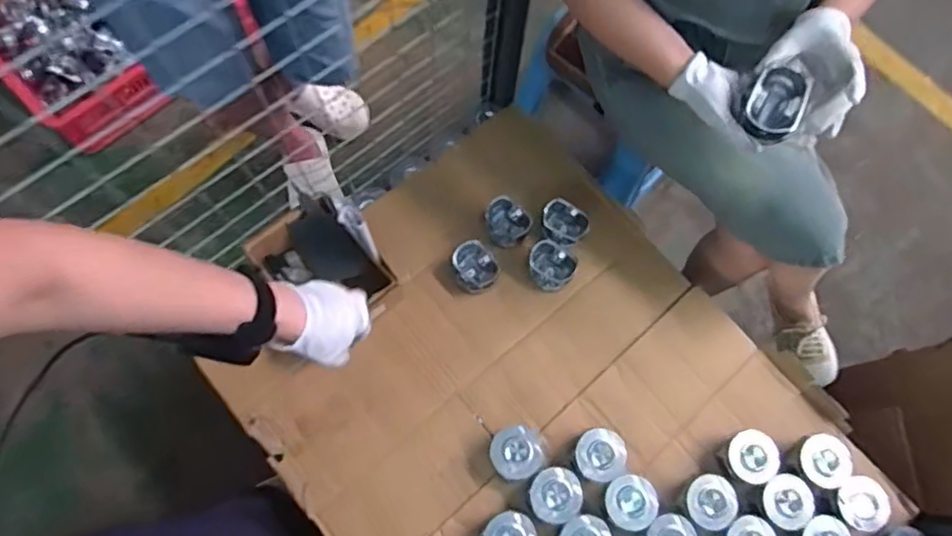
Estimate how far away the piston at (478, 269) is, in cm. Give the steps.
Opposite edges: (462, 243), (485, 289)
Actual size: about 8.5 cm
Size in the image = sqrt((485 - 462)^2 + (289 - 243)^2) = 51 px
Focal length: about 620 px
Distance = focal length * actual size / size in the image = 620 * 8.5 / 51 = 103.3 cm
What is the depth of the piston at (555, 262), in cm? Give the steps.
Opposite edges: (549, 239), (549, 292)
Actual size: about 8.7 cm
Size in the image = 292 - 239 = 53 px
Distance = focal length * actual size / size in the image = 620 * 8.7 / 53 = 101.8 cm
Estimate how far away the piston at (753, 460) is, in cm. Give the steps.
Opposite edges: (719, 454), (780, 454)
Actual size: about 9.1 cm
Size in the image = 780 - 719 = 61 px
Distance = focal length * actual size / size in the image = 620 * 9.1 / 61 = 92.5 cm
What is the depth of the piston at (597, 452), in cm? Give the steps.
Opposite edges: (600, 427), (600, 483)
Actual size: about 8.4 cm
Size in the image = 483 - 427 = 56 px
Distance = focal length * actual size / size in the image = 620 * 8.4 / 56 = 93.0 cm
